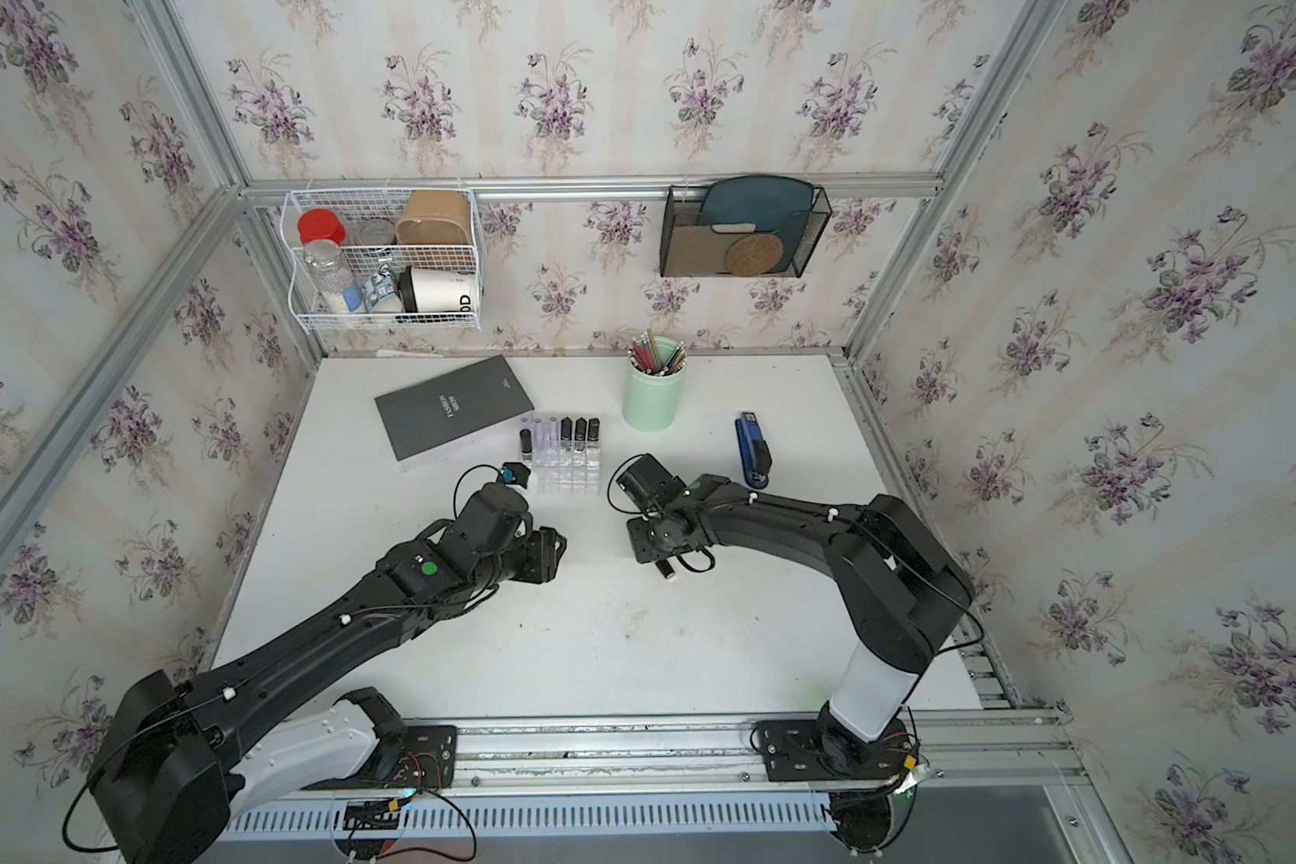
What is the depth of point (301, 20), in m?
0.793
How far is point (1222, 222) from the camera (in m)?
0.602
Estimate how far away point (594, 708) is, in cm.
78.4
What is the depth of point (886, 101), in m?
0.888
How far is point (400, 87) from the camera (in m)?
0.870
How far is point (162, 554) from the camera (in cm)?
80.5
